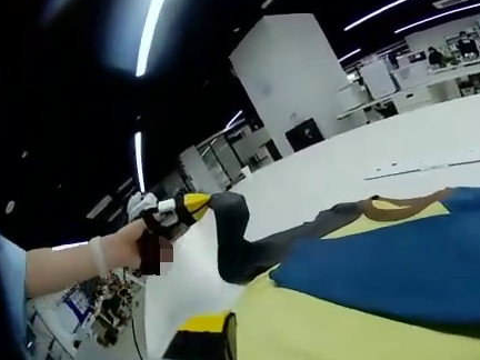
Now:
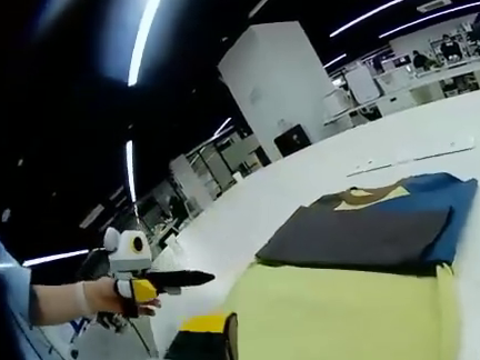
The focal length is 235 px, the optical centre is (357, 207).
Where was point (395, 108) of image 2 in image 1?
[411, 104]
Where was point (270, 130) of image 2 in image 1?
[282, 124]
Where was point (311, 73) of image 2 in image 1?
[325, 67]
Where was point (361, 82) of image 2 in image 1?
[377, 77]
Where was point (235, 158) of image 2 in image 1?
[245, 151]
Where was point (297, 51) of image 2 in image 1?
[311, 44]
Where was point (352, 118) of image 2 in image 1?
[366, 113]
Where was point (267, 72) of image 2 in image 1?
[279, 65]
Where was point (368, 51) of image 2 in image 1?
[383, 46]
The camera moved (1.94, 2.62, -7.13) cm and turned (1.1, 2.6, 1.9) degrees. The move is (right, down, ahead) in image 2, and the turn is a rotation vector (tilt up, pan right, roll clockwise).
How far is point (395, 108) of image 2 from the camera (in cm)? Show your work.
Match in image 1: (411, 104)
Lens distortion: too large to triangulate
Depth by eye ≈ 211.4 cm
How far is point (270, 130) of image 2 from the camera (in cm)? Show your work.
Match in image 1: (282, 124)
Lens distortion: too large to triangulate
Depth by eye ≈ 282.1 cm
